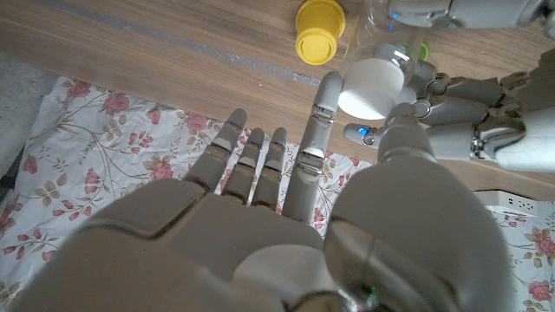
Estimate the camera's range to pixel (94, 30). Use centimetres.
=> 30.1 centimetres
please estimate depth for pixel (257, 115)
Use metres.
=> 0.449 metres
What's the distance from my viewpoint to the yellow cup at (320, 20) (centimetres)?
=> 19.2 centimetres
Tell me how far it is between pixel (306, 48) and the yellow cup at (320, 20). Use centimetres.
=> 2.7 centimetres
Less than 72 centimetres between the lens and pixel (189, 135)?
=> yes
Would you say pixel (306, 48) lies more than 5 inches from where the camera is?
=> yes
